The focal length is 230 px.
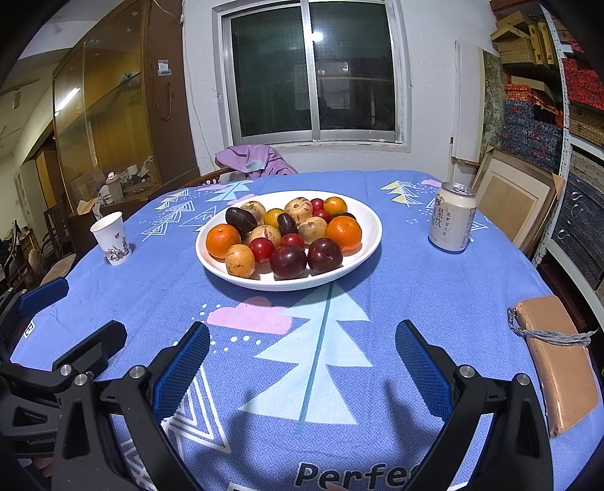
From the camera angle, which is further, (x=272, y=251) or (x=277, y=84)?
(x=277, y=84)

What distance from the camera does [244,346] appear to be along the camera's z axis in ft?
0.66

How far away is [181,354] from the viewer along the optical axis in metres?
0.08

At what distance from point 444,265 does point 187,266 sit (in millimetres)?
364

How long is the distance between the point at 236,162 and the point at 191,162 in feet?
1.50

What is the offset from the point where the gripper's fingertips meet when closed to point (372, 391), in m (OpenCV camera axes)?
(0.052, 0.068, 0.025)

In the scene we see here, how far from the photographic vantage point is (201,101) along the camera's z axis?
114.3cm

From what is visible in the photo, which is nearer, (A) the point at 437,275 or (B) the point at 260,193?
(A) the point at 437,275

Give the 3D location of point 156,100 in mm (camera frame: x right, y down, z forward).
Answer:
(-795, -845, 846)

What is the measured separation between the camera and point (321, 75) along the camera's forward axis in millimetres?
1120

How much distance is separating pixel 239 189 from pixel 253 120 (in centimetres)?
111.7

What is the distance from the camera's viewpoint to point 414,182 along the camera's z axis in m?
0.52

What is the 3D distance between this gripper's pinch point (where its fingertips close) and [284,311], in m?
0.11

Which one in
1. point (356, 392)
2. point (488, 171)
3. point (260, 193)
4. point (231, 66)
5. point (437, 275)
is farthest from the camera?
point (231, 66)

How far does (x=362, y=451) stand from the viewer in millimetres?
114

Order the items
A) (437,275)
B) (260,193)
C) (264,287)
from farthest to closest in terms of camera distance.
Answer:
(260,193), (437,275), (264,287)

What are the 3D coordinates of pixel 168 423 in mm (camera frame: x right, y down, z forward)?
(-111, 137, 130)

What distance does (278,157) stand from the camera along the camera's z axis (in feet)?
3.60

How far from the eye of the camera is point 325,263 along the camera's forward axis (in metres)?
0.24

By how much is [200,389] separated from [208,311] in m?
0.10

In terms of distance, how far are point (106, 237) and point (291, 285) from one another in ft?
1.16

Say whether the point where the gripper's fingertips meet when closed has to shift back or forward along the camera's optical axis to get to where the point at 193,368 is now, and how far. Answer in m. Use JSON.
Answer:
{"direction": "back", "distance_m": 0.042}

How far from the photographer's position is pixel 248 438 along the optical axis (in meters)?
0.13

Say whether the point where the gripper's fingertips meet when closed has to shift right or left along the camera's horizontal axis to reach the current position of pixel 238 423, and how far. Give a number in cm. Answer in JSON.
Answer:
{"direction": "left", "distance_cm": 5.1}

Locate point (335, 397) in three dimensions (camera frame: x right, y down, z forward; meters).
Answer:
(0.024, 0.107, 0.154)

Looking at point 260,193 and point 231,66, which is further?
point 231,66

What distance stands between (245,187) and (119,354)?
1.608ft
